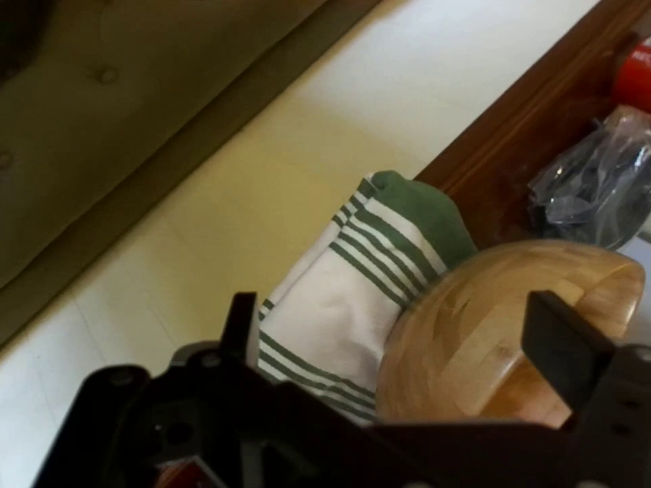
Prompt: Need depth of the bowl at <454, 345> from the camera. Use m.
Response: about 0.340 m

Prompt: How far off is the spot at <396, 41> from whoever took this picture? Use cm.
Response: about 71.5 cm

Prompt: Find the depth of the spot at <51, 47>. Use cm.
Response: about 62.0 cm

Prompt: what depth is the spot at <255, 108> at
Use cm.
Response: about 70.0 cm

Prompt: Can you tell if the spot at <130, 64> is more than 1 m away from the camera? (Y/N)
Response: N

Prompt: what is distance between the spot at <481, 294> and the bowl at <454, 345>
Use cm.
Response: about 4.1 cm

